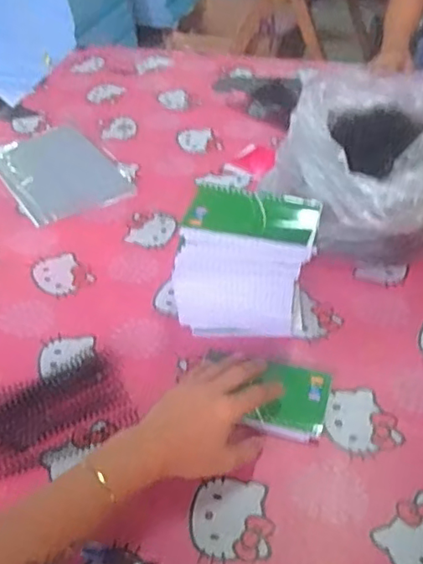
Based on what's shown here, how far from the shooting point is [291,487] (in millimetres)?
531

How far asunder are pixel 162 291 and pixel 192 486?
27.3cm

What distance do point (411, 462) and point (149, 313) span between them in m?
0.35

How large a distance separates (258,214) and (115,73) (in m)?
0.81

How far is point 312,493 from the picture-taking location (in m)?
0.53

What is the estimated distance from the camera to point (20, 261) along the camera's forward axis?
79.9cm

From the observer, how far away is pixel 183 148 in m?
1.03

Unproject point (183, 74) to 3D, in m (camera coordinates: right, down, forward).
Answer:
(-0.060, -0.426, 1.257)

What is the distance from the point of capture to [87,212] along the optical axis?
88.6 centimetres

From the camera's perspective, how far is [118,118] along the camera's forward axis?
3.668 ft

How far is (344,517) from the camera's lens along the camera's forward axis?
20.02 inches

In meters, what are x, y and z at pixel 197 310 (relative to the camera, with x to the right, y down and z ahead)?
(-0.016, 0.034, 0.666)

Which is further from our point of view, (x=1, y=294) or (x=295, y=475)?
(x=1, y=294)

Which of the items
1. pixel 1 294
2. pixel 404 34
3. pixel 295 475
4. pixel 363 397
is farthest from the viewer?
pixel 404 34

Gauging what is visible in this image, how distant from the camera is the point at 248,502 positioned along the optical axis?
0.52 m

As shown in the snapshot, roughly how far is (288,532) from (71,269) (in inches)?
17.74

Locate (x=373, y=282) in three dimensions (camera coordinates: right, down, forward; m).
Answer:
(0.207, 0.003, 0.749)

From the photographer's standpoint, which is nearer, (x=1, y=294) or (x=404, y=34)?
(x=1, y=294)

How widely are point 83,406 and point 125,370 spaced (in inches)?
2.41

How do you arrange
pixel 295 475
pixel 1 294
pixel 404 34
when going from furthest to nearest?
pixel 404 34 > pixel 1 294 > pixel 295 475

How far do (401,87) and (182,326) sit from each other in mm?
417

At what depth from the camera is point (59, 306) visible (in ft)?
2.40

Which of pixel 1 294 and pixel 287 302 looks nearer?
pixel 287 302
